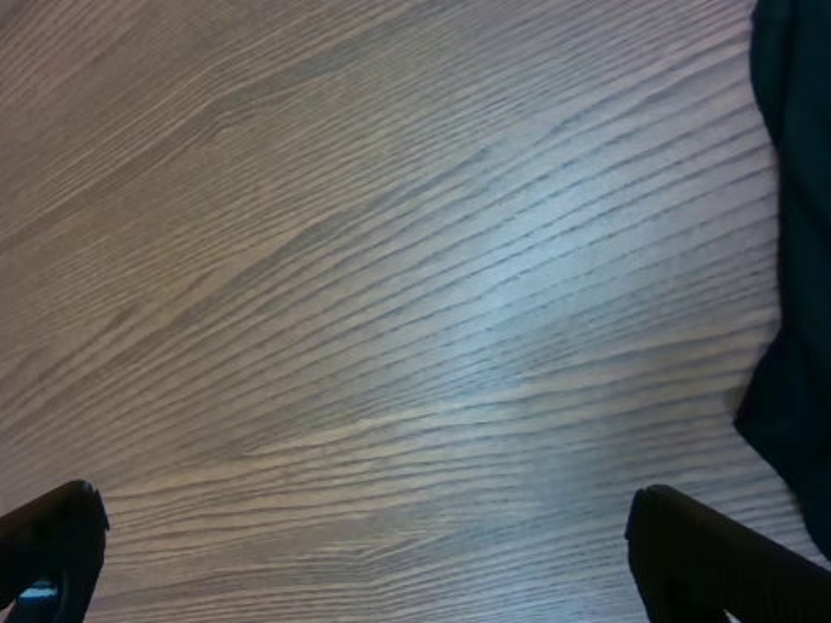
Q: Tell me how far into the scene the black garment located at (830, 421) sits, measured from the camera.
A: The black garment located at (830, 421) sits about 23.2cm away.
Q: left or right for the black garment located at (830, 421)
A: Confirmed: right.
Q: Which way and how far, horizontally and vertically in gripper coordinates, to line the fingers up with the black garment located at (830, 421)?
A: The in-plane displacement from the gripper axis to the black garment located at (830, 421) amounts to 19.3cm to the right and 6.8cm down.
